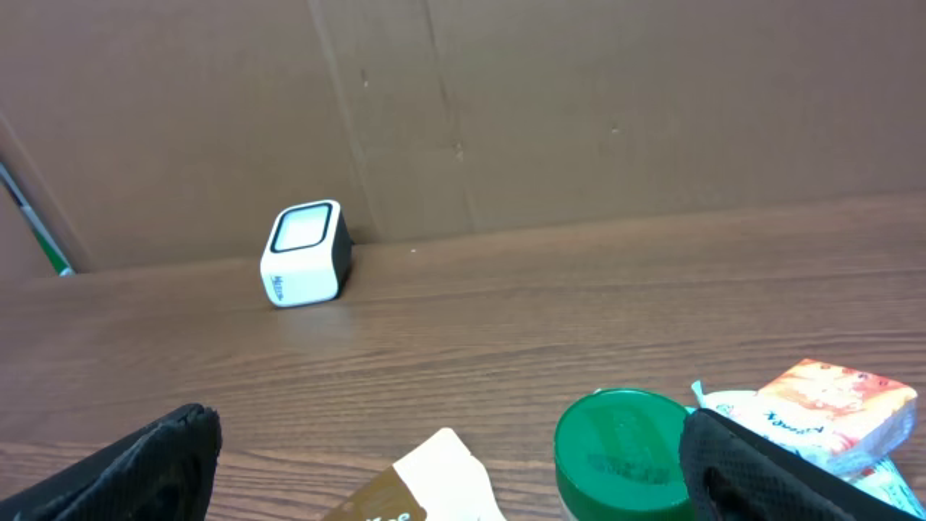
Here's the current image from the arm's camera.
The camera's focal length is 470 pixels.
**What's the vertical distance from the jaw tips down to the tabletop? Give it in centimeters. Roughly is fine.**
The drop is 18 centimetres.

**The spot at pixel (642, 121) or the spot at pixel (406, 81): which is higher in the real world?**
The spot at pixel (406, 81) is higher.

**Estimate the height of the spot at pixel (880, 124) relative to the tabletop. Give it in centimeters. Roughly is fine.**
It's 8 centimetres up.

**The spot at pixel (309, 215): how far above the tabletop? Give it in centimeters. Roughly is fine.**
It's 8 centimetres up.

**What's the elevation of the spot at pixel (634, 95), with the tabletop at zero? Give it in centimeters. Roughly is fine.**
It's 15 centimetres up.

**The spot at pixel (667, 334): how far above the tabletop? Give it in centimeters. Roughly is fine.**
It's 0 centimetres up.

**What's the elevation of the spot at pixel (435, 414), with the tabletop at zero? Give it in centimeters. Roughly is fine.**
It's 0 centimetres up.

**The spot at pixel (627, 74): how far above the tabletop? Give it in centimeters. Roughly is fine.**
It's 17 centimetres up.

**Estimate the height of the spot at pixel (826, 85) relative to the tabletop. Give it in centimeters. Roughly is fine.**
It's 13 centimetres up.

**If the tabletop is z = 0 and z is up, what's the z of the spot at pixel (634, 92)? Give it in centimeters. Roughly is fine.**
It's 15 centimetres up.

